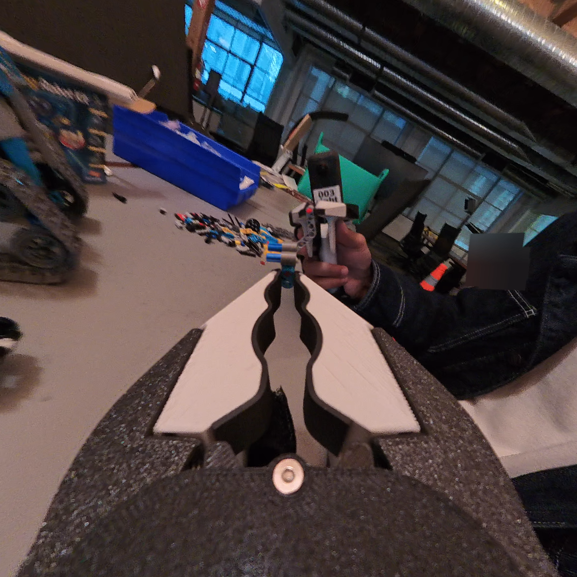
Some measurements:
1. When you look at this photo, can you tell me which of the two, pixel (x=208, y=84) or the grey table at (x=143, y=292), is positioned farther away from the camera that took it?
pixel (x=208, y=84)
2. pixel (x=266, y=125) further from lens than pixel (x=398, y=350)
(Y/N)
Y
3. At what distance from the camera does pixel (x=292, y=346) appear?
318 millimeters
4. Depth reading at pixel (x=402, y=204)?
1071 millimeters
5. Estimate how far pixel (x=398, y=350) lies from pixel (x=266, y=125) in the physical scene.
3980 millimeters
